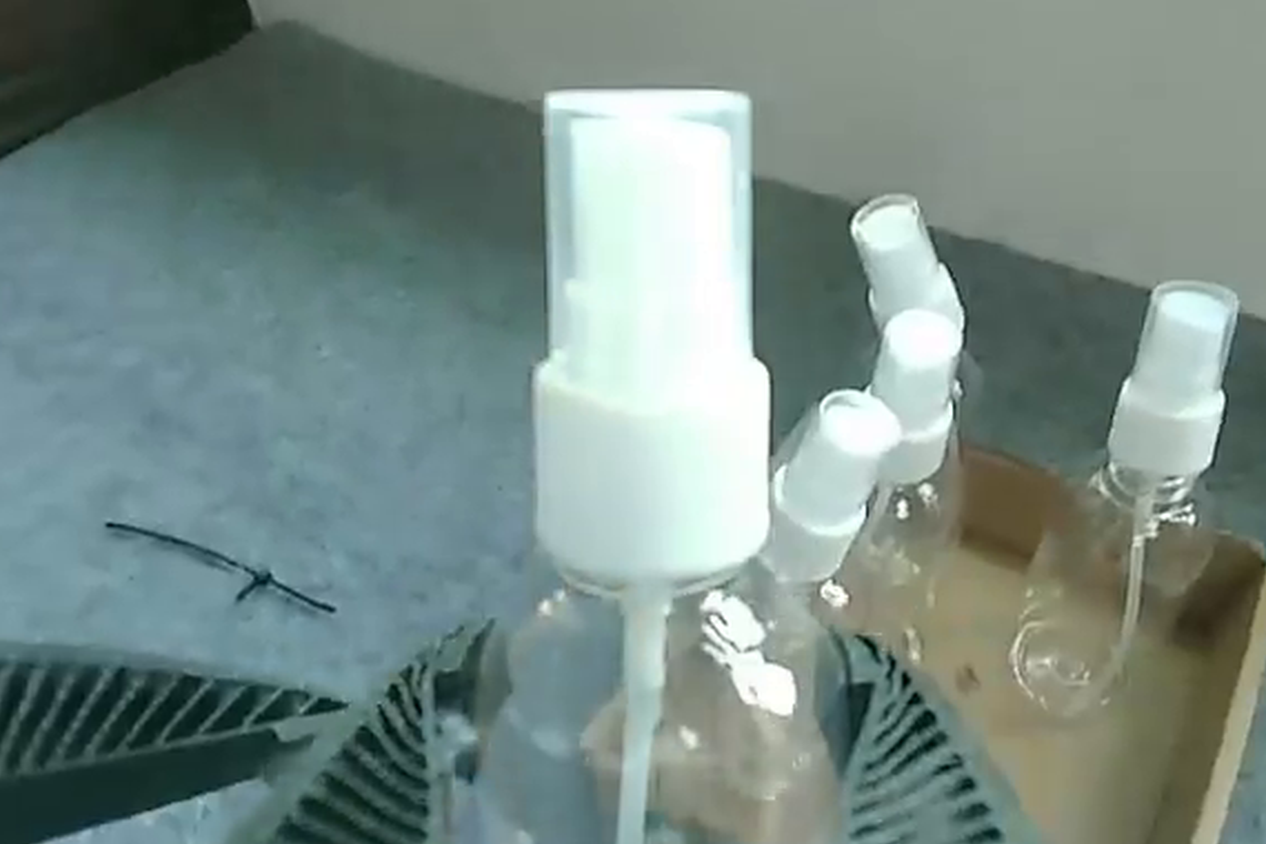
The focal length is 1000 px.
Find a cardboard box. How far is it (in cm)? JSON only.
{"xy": [1124, 789], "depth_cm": 29.1}
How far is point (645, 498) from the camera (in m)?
0.091
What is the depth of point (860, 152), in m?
0.476
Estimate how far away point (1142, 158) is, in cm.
40.4
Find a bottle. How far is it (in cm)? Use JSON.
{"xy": [1129, 538], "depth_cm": 25.2}
